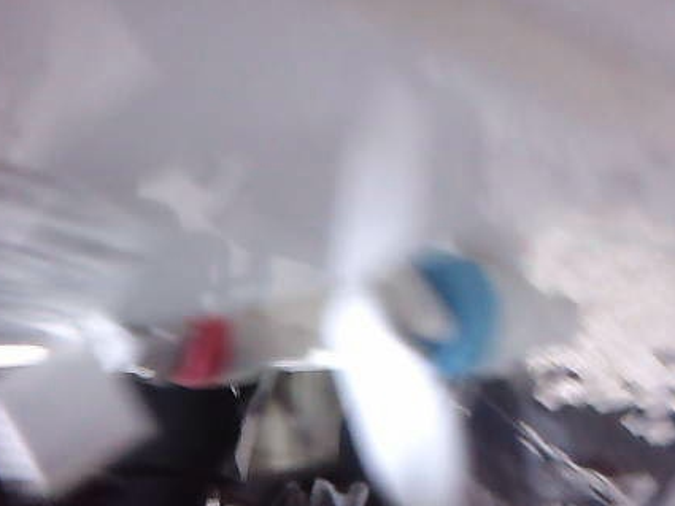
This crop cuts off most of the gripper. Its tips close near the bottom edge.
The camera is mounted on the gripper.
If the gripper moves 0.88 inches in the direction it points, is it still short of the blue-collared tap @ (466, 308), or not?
yes
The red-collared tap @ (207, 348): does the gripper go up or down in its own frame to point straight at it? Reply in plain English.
To aim directly at the red-collared tap @ (207, 348), the end effector must shift, in its own frame, down.
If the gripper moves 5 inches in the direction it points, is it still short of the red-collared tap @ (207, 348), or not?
no
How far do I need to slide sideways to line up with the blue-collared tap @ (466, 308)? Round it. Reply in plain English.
The side-to-side move that centers the gripper on the blue-collared tap @ (466, 308) is 1 inch right.
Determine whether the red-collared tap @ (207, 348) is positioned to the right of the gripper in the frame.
no
